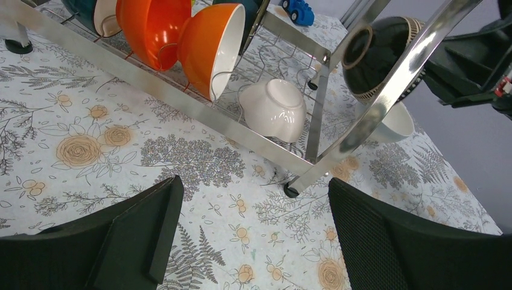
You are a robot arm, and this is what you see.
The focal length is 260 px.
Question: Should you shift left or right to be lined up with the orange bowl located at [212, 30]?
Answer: Hmm, left.

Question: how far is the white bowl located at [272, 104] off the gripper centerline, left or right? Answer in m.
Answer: Around 0.021 metres to the right.

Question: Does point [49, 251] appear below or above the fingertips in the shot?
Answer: In the shot, point [49, 251] is below the fingertips.

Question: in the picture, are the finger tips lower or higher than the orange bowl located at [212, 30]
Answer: In the picture, the finger tips appear lower than the orange bowl located at [212, 30].

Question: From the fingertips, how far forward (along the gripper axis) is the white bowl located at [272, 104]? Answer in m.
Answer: 0.164 metres in the pointing direction.

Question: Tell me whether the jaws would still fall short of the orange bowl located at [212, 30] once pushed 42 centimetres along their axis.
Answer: No.

